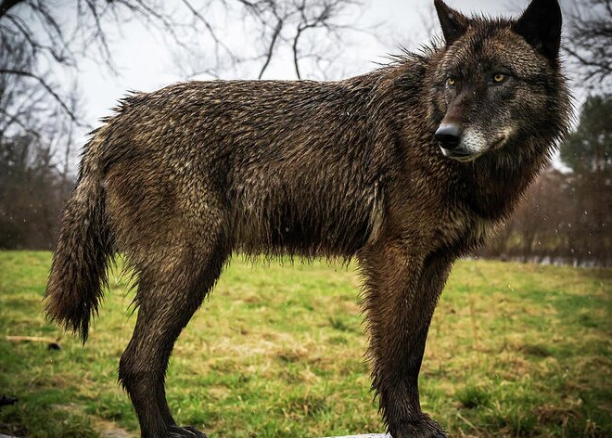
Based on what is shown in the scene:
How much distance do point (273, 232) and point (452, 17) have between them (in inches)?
65.0

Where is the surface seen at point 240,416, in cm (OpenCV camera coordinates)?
(-70, 211, 592)

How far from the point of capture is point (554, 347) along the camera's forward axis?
8.70 meters

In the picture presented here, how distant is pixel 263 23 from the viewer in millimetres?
6936

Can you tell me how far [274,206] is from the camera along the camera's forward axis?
344 centimetres

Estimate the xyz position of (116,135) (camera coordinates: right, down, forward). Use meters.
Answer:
(-1.21, -0.54, 3.52)

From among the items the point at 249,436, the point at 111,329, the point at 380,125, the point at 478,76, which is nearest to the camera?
the point at 478,76

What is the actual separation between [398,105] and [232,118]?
3.41 ft

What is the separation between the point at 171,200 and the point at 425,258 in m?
1.54

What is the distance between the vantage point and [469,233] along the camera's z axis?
3.25 meters

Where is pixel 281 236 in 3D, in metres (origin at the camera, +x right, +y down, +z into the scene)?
(-0.16, 0.11, 3.55)

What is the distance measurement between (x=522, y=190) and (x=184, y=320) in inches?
84.1

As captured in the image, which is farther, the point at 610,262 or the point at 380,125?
the point at 610,262

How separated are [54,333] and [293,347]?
12.3 ft

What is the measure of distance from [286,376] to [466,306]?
4986 mm

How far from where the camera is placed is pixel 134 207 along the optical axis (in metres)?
3.34

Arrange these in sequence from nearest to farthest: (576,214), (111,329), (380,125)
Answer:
(380,125) < (111,329) < (576,214)

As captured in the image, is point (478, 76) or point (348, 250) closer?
point (478, 76)

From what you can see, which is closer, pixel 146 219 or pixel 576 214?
pixel 146 219

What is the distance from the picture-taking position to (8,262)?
12585mm

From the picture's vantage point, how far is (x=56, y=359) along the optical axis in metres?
7.36

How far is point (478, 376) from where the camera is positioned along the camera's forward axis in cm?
723

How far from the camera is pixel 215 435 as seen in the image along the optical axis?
18.3 feet
